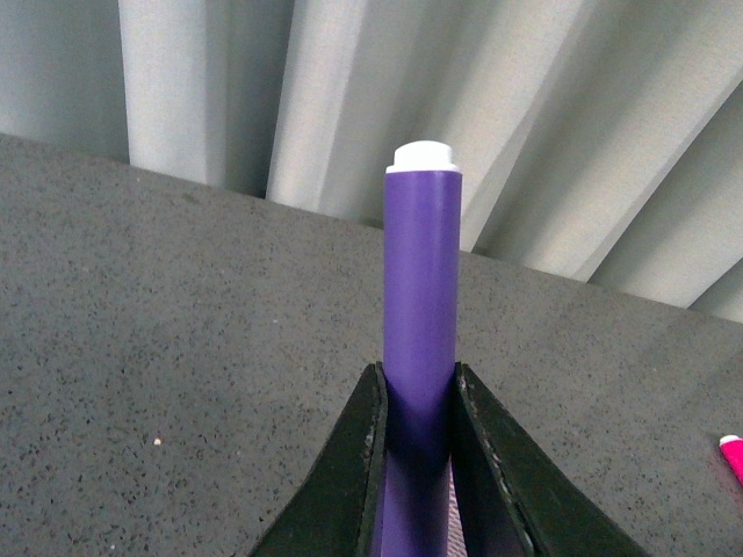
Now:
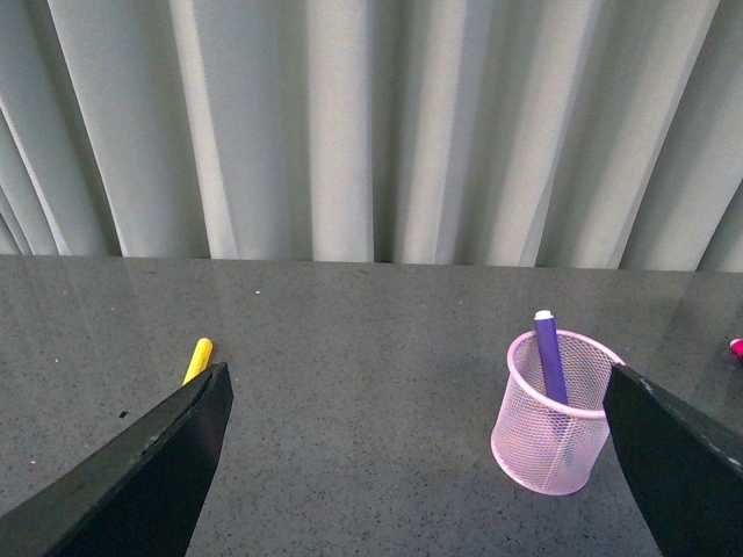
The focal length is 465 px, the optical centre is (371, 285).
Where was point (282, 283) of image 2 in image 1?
[26, 186]
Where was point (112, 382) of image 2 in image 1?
out of view
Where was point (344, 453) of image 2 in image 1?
out of view
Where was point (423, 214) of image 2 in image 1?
[307, 123]
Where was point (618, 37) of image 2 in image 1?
out of view
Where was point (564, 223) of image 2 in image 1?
[531, 197]
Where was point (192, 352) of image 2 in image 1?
out of view
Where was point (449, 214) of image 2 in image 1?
[353, 135]
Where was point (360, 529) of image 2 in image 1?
out of view
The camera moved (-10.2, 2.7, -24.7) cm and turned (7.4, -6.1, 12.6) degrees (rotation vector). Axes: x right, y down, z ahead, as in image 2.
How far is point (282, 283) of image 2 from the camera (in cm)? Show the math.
Match in image 1: (26, 186)
Lens distortion: small
Without the rotation = (26, 186) rotated by (-7.4, 6.1, -12.6) degrees = (94, 318)
Disparity in x = 94 - 282 = -188 px
Pixels from centre = 94 - 371 = -277 px
Depth = (focal length * move right - pixels from centre * move ahead) / disparity = (465 * (-10.2) - (-277) * (-24.7)) / (-188) = (-4743 - 6841.9) / (-188) = -11584.9 / (-188) = 61.6 cm
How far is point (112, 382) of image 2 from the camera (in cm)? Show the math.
Match in image 1: out of view, so can't triangulate
Estimated depth: about 43.9 cm
